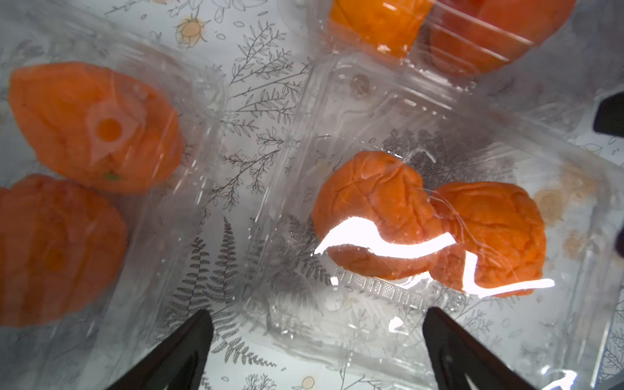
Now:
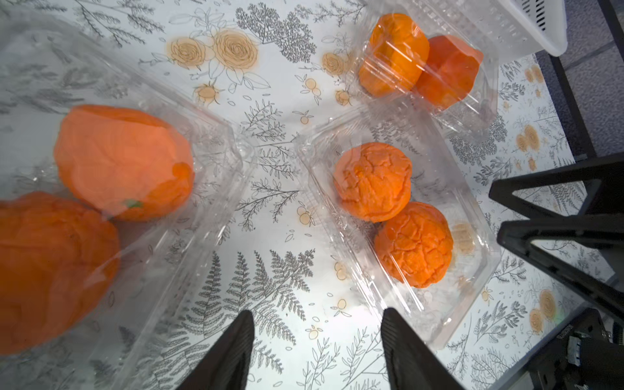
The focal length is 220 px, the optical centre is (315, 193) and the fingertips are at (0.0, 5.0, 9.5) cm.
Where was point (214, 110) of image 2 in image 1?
[199, 51]
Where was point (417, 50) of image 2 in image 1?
out of view
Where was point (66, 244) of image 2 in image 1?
[48, 226]
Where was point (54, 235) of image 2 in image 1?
[33, 218]
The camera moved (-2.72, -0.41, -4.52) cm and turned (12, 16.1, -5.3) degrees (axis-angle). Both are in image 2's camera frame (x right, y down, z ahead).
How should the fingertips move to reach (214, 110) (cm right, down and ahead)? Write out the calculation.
In image 1: (199, 51)
Lens distortion: small
Corrected for the turn = (199, 51) rotated by (-12, -16.1, 5.3) degrees = (140, 76)
Disparity in x = 140 - 214 = -74 px
Pixels from centre = 140 - 315 = -175 px
Depth = (focal length * move right - pixels from centre * move ahead) / disparity = (220 * (-2.72) - (-175) * (-4.52)) / (-74) = (-598.4 - 791) / (-74) = -1389.4 / (-74) = 18.8 cm
Right of the camera ~ -8.7 cm
Down from the camera ~ -6.7 cm
From the fingertips = (right, down, depth) - fingertips = (-8.7, -6.7, 18.8) - (0.0, 5.0, 9.5) = (-8.7, -11.7, 9.3) cm
Between the fingers? no
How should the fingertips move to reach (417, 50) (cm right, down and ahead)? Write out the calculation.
In image 1: out of view, so can't triangulate
Depth by eye ~ 21.6 cm
Right of the camera ~ 10.1 cm
Down from the camera ~ -13.2 cm
From the fingertips = (right, down, depth) - fingertips = (10.1, -13.2, 21.6) - (0.0, 5.0, 9.5) = (10.1, -18.2, 12.1) cm
Between the fingers? no
